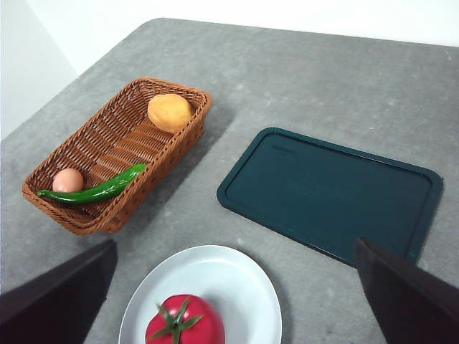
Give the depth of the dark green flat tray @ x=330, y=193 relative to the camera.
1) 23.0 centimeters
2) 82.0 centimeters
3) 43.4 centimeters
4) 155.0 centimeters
3
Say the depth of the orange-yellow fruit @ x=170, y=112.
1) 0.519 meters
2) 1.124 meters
1
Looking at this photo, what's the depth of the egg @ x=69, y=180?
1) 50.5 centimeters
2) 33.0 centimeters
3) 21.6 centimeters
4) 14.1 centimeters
1
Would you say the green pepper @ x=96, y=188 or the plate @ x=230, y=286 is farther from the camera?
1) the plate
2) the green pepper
2
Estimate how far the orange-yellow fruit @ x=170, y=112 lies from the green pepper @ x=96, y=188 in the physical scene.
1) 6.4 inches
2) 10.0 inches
1
